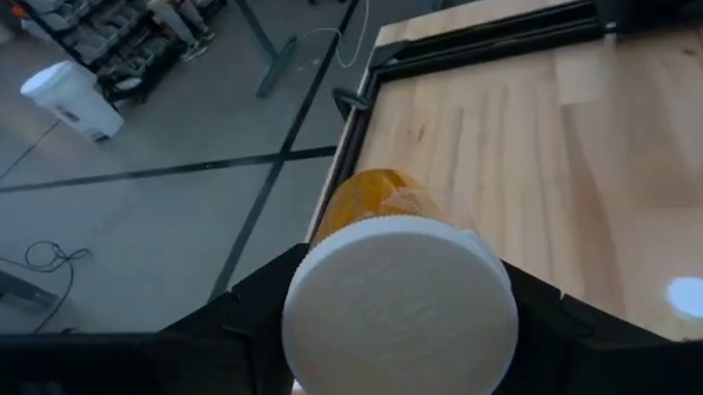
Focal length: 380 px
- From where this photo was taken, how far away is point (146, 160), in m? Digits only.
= 2.815
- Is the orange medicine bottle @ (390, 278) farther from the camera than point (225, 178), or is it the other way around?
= point (225, 178)
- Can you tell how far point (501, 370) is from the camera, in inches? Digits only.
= 2.8
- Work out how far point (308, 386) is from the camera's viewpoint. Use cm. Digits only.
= 7.3
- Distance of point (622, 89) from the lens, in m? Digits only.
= 0.413
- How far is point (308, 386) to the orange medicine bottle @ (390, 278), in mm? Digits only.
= 28
